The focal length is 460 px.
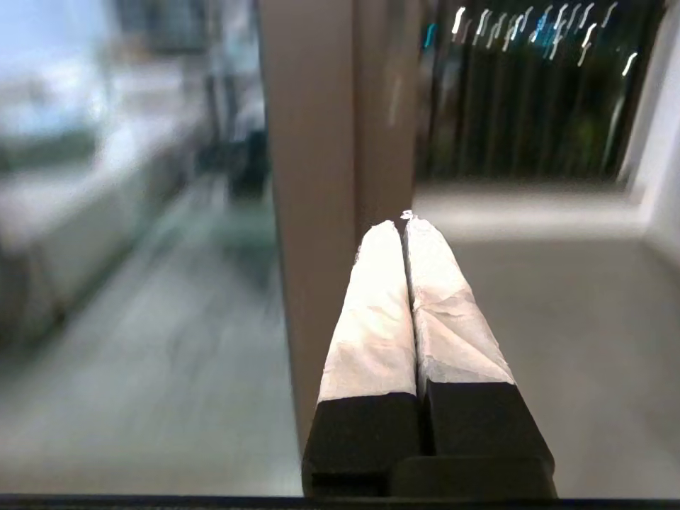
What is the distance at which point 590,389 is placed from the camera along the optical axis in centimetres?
130.4

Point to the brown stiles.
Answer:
(316, 156)

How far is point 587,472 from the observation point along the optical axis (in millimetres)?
1102

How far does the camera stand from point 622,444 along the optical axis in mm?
1158

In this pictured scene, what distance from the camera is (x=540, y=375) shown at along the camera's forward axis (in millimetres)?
1349

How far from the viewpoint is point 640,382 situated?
1315 millimetres

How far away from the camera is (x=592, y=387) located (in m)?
1.308
